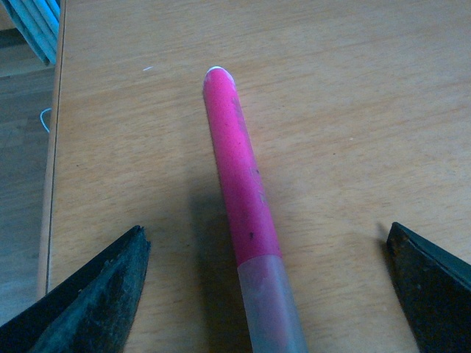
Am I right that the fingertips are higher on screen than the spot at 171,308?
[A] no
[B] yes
B
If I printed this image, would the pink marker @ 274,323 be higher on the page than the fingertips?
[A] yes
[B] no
B
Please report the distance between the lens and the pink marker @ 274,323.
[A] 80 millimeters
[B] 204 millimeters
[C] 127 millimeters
A
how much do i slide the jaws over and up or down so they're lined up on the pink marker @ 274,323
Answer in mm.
0 millimeters right, 7 millimeters down
